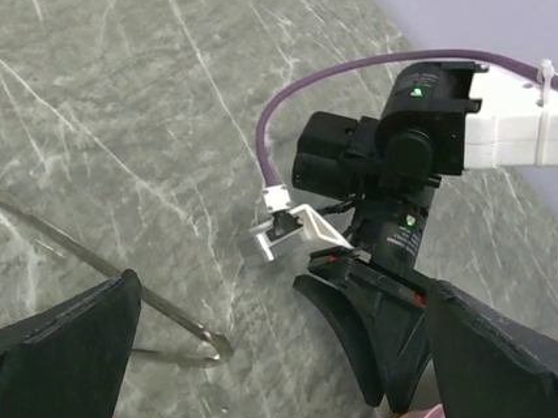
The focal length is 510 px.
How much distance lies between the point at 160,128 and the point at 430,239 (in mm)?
335

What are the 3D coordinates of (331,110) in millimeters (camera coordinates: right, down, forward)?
(65, -121, 633)

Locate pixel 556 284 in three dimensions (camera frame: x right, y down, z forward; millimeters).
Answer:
(381, 103, 680)

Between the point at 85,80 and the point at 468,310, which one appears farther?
the point at 85,80

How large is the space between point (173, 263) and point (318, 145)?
0.16 meters

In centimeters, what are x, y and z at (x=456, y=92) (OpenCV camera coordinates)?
(12.8, -8.4, 36.4)

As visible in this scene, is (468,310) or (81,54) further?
(81,54)

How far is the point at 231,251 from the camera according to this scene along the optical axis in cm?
47.6

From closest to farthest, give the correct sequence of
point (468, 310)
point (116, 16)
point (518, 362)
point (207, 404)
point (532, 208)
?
1. point (518, 362)
2. point (468, 310)
3. point (207, 404)
4. point (116, 16)
5. point (532, 208)

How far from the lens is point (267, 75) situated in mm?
610

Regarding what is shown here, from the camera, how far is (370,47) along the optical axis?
2.423 feet

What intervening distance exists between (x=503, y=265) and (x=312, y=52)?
0.37 m

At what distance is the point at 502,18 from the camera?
742 millimetres

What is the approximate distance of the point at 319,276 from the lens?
1.285 ft

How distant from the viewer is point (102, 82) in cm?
50.0

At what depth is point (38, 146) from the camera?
0.44 meters

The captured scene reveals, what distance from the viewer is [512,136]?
34.4 cm

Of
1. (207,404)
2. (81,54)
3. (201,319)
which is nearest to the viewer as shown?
(207,404)

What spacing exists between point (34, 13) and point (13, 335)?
489 millimetres

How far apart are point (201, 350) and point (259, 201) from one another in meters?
0.16

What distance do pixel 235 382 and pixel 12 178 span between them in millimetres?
244

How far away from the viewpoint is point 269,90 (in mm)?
601
